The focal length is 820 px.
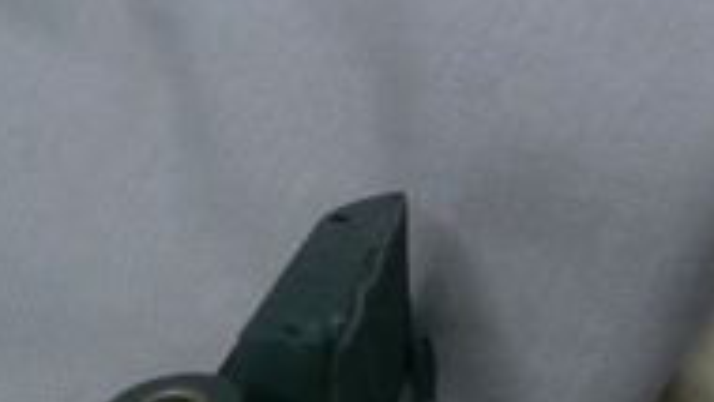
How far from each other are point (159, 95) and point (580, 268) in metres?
0.085

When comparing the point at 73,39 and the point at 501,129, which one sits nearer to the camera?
the point at 501,129

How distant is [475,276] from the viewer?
0.304 ft

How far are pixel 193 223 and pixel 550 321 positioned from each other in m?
0.060

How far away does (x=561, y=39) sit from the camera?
9.7cm

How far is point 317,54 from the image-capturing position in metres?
0.125

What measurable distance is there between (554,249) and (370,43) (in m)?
0.045

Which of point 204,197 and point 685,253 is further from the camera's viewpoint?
point 204,197

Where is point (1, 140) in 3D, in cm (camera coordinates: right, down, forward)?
(-6.0, -1.0, 15.7)

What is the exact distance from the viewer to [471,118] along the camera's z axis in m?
0.098

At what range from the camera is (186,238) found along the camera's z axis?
0.414 feet

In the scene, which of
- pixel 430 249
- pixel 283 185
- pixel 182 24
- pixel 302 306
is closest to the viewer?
pixel 302 306

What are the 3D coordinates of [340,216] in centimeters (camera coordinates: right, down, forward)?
(-0.1, 0.2, 9.5)

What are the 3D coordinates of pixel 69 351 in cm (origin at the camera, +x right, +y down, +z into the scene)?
(-3.8, 2.1, 12.3)

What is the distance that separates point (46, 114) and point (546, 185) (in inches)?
3.94

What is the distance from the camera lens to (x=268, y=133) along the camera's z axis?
0.124m

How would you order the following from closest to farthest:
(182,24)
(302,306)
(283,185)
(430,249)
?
(302,306) < (430,249) < (283,185) < (182,24)

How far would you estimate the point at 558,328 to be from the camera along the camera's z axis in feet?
0.280

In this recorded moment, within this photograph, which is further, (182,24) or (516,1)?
(182,24)

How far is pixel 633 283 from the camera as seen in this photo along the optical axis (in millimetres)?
84

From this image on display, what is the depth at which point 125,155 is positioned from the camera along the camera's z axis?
0.468ft

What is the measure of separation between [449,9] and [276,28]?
0.110 feet

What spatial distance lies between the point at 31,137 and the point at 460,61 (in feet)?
0.280
